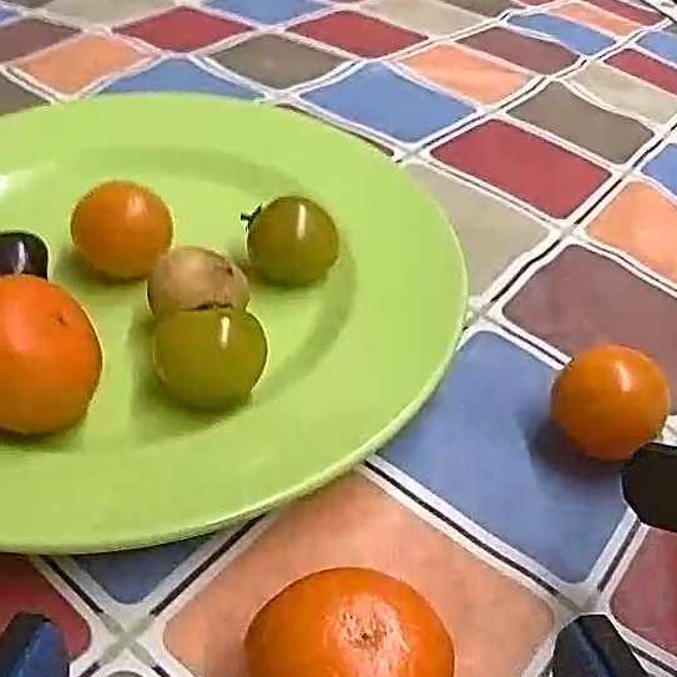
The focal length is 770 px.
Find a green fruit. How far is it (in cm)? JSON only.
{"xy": [212, 348], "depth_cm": 18.8}
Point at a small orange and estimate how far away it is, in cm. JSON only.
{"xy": [344, 652], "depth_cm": 13.0}
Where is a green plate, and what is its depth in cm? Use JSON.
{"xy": [358, 343], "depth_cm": 21.1}
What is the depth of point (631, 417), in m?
0.190
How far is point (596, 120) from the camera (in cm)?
36.9
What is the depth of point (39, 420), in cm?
17.7
